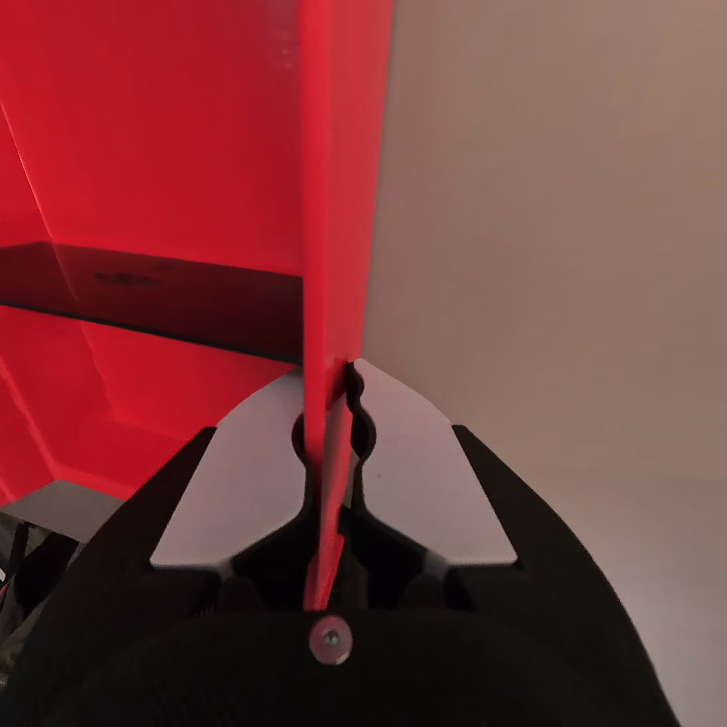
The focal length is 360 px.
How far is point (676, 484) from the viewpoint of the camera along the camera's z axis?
178 millimetres

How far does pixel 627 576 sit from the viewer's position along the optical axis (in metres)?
0.211

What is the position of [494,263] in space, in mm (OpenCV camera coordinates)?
(52, -39, 154)

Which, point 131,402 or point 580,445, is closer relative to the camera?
point 580,445

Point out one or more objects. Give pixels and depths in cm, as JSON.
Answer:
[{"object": "red plastic bin", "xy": [138, 118], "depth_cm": 15.4}, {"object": "dark divider", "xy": [129, 293], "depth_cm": 13.7}, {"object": "beige wall", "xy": [583, 188], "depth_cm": 13.7}]

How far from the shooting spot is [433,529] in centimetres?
6.9

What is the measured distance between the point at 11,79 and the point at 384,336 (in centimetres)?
20.2

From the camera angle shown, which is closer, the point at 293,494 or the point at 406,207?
the point at 293,494

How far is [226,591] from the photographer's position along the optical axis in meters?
0.055

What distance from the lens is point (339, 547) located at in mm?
217

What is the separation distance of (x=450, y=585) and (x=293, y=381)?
72mm

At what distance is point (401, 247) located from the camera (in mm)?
160

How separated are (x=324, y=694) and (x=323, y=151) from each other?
0.087m

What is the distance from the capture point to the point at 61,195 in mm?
177

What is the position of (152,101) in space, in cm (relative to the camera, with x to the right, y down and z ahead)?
(-8.7, -10.7, 15.0)

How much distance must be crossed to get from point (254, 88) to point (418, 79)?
6.0 cm

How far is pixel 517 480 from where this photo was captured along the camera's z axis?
8.2 cm

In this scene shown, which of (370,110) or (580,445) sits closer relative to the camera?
(370,110)
